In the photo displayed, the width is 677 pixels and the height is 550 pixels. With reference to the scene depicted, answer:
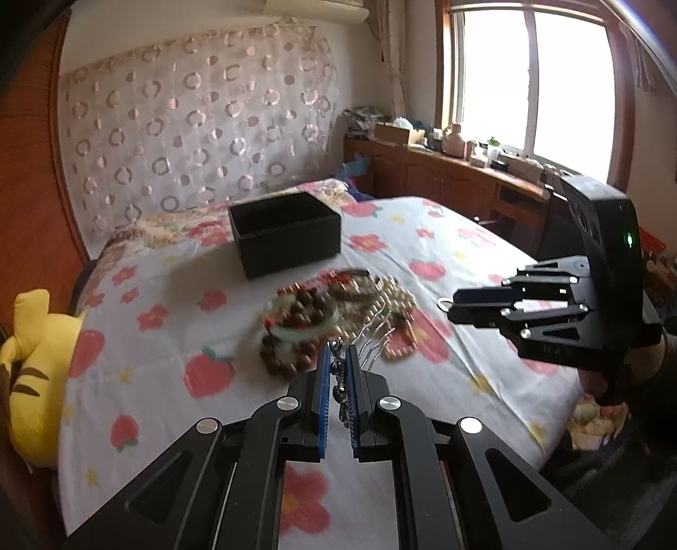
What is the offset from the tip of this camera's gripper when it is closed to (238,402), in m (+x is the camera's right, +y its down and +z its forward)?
(-0.076, 0.053, 0.046)

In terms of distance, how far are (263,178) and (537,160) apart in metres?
2.106

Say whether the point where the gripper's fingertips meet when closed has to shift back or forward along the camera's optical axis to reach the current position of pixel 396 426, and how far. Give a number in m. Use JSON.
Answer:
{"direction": "back", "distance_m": 0.060}

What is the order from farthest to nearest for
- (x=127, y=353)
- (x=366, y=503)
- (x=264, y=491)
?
(x=127, y=353), (x=366, y=503), (x=264, y=491)

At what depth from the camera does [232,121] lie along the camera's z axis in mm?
1588

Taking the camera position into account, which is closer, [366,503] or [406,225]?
[366,503]

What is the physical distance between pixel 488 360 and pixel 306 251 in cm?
23.6

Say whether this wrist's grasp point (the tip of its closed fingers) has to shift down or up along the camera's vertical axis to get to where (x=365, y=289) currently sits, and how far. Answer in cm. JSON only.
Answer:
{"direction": "up", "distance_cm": 3.3}

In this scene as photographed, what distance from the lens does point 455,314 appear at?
0.188 metres

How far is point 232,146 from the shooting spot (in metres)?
1.708

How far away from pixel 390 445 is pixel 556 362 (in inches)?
4.74

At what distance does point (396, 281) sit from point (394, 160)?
1.743 meters

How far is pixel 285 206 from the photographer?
393 millimetres

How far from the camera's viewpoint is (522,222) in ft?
3.538

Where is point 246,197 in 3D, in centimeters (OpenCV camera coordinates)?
(-77.2, -75.9, 201.1)

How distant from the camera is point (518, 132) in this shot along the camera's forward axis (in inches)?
48.90

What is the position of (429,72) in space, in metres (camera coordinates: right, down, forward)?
(0.745, -1.750, 1.477)

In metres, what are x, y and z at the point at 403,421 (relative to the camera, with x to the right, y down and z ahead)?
(0.020, 0.040, 0.070)

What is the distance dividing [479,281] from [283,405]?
1.011 ft

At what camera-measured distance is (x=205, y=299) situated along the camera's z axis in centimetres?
27.2

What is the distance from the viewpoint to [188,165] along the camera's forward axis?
1.599 metres

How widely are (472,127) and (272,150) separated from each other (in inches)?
64.73

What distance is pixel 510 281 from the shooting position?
18.3 cm

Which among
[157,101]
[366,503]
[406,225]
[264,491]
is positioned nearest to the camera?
[264,491]

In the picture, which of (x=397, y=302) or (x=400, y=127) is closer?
(x=397, y=302)

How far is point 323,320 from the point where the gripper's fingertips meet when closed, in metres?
0.102
